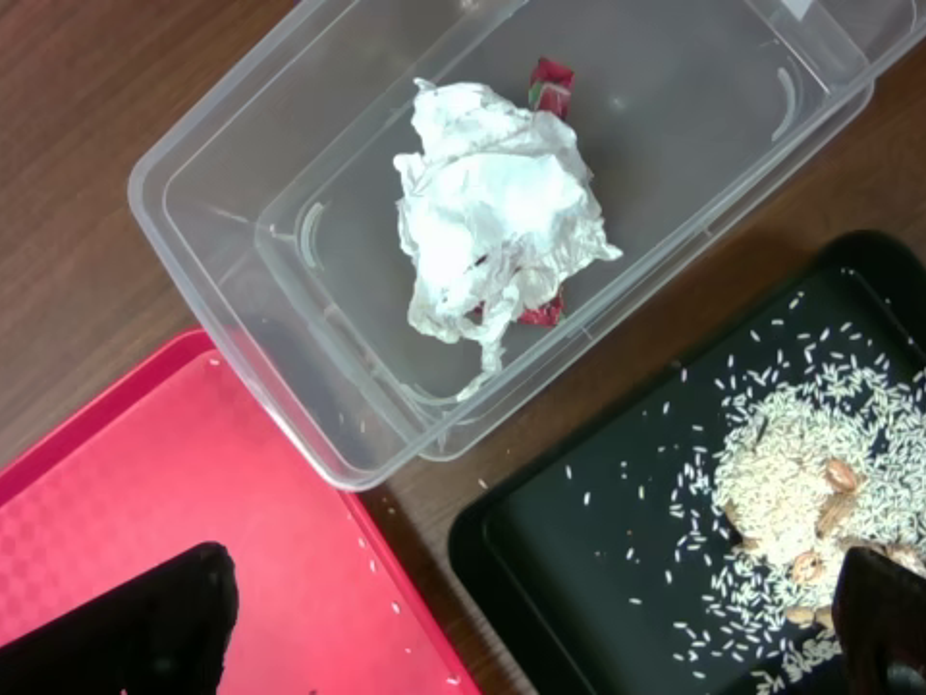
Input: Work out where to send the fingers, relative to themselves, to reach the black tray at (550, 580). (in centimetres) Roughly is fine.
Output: right: 1, down: 19, forward: 19
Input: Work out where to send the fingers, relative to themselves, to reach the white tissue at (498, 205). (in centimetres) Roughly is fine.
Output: left: 2, up: 0, forward: 24
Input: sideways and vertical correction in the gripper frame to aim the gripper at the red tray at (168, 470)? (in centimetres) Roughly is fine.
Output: left: 23, down: 16
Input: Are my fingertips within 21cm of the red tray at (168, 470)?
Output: no
